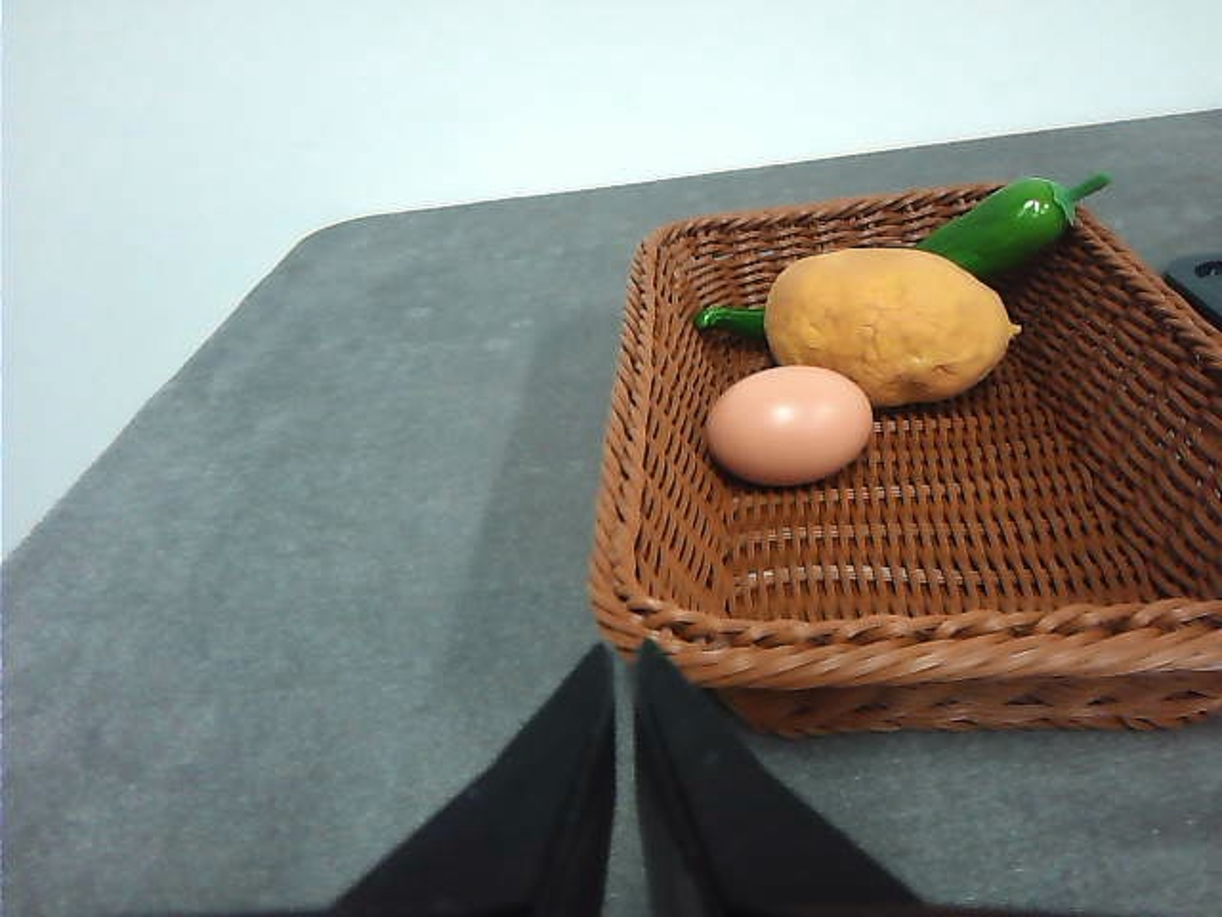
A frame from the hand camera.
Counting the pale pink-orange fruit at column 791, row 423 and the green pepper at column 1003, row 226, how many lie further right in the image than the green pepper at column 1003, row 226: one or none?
none
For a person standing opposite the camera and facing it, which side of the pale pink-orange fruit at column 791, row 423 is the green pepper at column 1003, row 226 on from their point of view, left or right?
left
